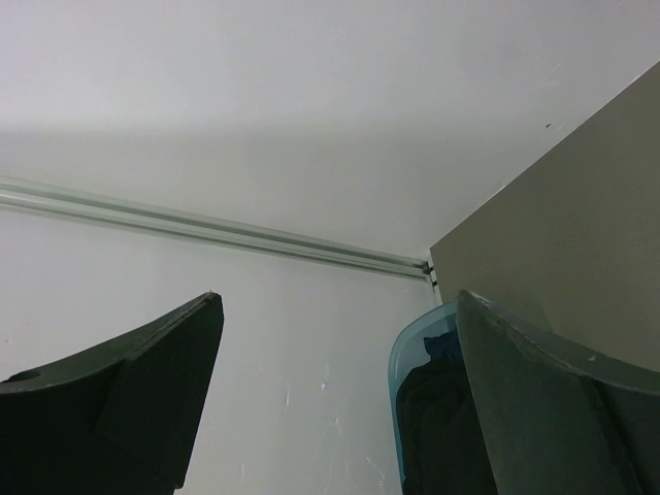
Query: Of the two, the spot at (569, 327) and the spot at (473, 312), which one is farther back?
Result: Looks like the spot at (569, 327).
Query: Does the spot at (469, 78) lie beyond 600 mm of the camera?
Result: No.
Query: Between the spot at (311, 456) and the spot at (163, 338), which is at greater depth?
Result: The spot at (311, 456), it's more distant.
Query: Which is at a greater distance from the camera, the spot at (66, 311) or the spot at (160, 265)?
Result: That would be the spot at (160, 265).
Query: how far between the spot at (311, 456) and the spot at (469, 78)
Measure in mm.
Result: Around 499 mm, point to point.
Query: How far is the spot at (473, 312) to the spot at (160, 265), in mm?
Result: Somewhere around 522 mm.
